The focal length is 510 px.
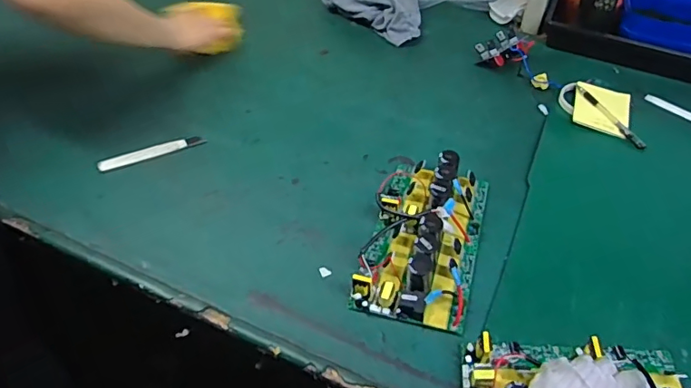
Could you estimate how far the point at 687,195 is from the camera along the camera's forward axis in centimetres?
70.0

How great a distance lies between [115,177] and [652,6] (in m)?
1.09

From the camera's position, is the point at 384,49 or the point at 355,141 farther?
the point at 384,49

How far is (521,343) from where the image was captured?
586 mm

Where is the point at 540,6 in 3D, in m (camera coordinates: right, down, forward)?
(0.401, -0.387, 0.965)

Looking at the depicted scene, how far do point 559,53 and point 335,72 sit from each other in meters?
0.47

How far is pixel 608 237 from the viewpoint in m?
0.67

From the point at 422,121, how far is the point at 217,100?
34.8 centimetres

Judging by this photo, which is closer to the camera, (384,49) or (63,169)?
(63,169)

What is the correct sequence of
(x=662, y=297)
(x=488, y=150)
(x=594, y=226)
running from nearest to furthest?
(x=662, y=297) < (x=594, y=226) < (x=488, y=150)

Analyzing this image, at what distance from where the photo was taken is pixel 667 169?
738 mm

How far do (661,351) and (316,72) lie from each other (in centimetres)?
69.9

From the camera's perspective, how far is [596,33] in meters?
0.93

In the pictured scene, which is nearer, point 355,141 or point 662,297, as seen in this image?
point 662,297

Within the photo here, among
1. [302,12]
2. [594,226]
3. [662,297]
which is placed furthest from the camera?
[302,12]

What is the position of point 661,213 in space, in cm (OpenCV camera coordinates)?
(46.7, 3.1, 68.8)

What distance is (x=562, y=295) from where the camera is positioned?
2.062 feet

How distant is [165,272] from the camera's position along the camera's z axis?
67.3 centimetres

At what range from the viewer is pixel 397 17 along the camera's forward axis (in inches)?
38.88

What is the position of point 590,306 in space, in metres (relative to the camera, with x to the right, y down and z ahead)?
(0.308, 0.142, 0.608)

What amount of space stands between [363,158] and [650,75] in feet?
1.98

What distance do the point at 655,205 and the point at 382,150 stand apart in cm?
42.4

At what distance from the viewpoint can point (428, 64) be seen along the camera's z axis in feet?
3.13
